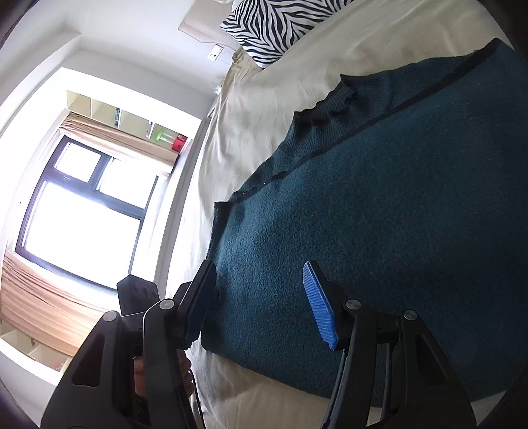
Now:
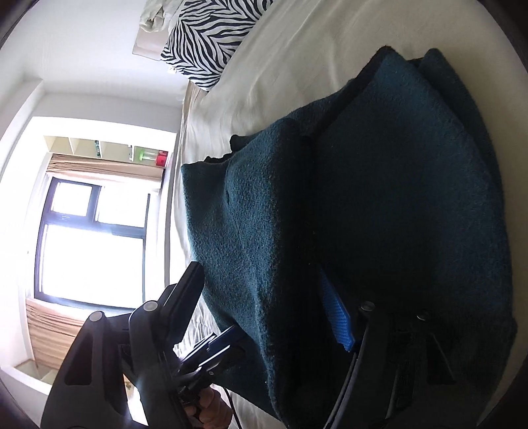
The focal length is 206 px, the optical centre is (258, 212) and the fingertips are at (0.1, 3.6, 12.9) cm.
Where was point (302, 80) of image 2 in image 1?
[421, 46]
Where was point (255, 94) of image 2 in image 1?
[360, 52]
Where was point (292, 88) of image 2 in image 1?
[412, 50]
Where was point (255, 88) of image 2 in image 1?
[358, 48]
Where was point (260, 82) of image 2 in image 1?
[364, 44]
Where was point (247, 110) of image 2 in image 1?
[352, 62]
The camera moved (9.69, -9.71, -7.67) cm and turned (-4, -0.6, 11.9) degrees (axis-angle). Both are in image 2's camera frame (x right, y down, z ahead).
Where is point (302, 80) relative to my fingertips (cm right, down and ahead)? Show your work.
In image 1: (421, 46)
Lens distortion: too large to triangulate
Depth ≈ 17.4 cm
Right of the camera ≈ 4.4 cm
Down from the camera ≈ -13.5 cm
From the fingertips = (right, down, depth) - fingertips = (4.4, -13.5, 17.4) - (0.1, 3.6, 12.9) = (4.3, -17.1, 4.5) cm
Between the fingers? no
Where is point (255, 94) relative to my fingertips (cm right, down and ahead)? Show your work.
In image 1: (360, 52)
Lens distortion: too large to triangulate
Depth ≈ 25.8 cm
Right of the camera ≈ -0.4 cm
Down from the camera ≈ -16.8 cm
From the fingertips = (right, down, depth) - fingertips = (-0.4, -16.8, 25.8) - (0.1, 3.6, 12.9) = (-0.5, -20.4, 12.9) cm
Between the fingers? no
